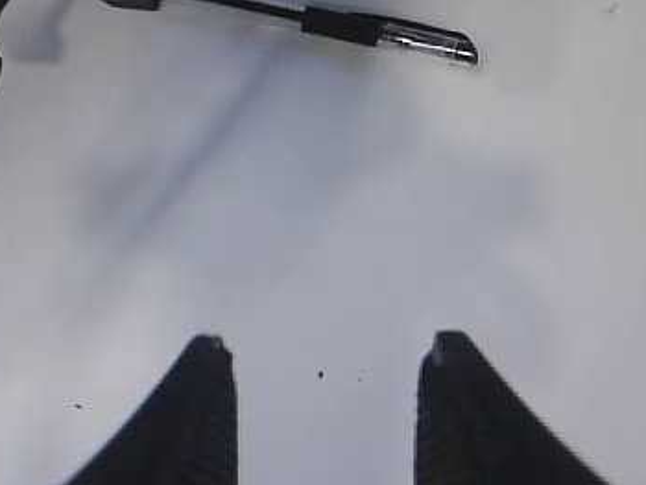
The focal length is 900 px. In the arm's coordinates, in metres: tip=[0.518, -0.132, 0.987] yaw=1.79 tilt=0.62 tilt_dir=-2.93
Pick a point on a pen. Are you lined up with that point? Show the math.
Pen: pixel (331, 24)
Where the gripper would land if it went straight down: (310, 352)
Offset right in the picture ≈ 0.009 m
Offset up in the picture ≈ 0.123 m
Picture right, in the arm's axes = (cos(yaw), sin(yaw)) = (cos(1.79), sin(1.79)) = (-0.217, 0.976)
Picture up, in the arm's axes = (-sin(yaw), cos(yaw)) = (-0.976, -0.217)
Move = offset right × picture right + offset up × picture up = 0.009 × (-0.217, 0.976) + 0.123 × (-0.976, -0.217) = (-0.122, -0.018) m
Goal = tip + move = (0.518, -0.132) + (-0.122, -0.018) = (0.396, -0.150) m
Distance to move = √((-0.122)² + (-0.018)²) = 0.123 m
Lined up (within 0.02 m)? 0.123 ≥ 0.02, so no
